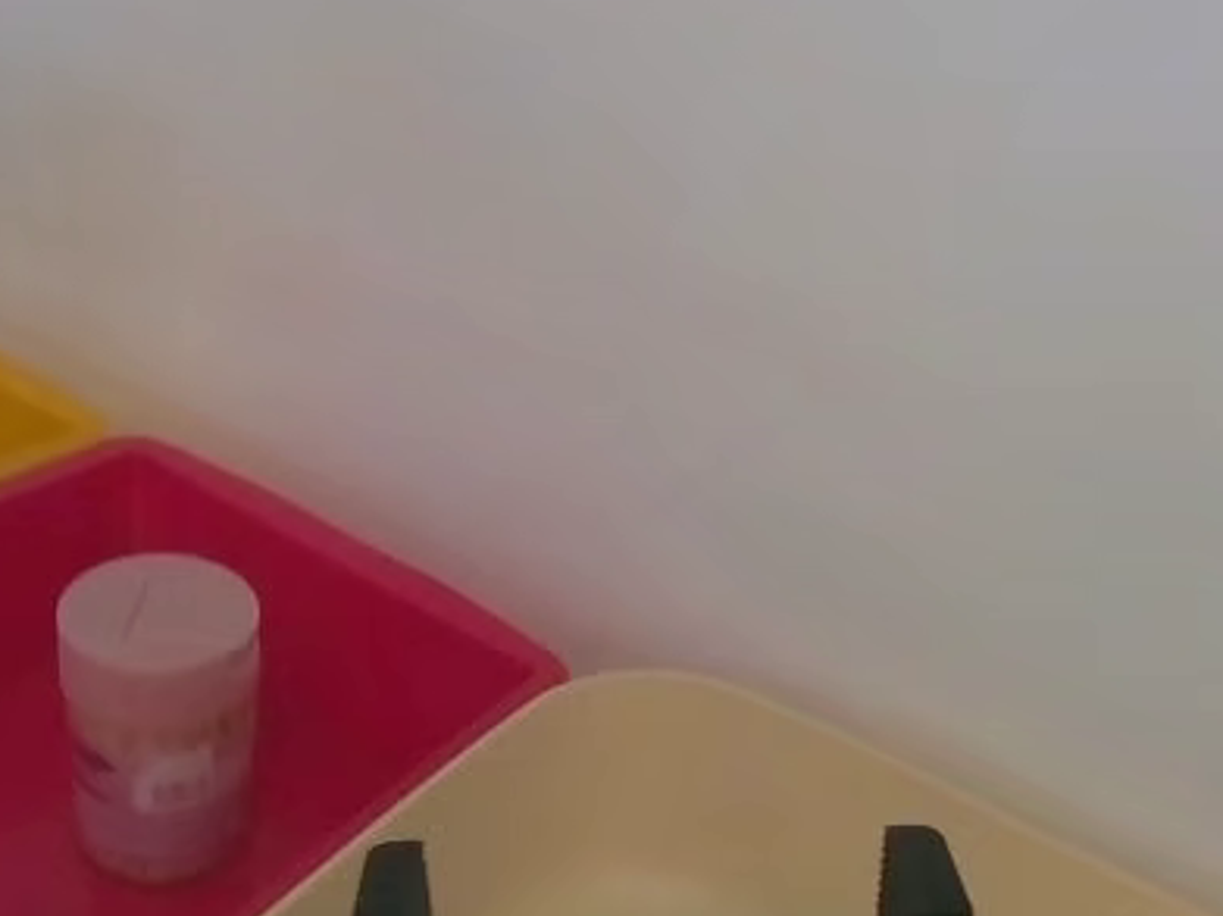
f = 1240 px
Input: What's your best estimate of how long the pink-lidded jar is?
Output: Approx. 8.9 cm
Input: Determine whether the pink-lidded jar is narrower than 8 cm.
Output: Yes
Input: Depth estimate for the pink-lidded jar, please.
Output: Approx. 30.9 cm
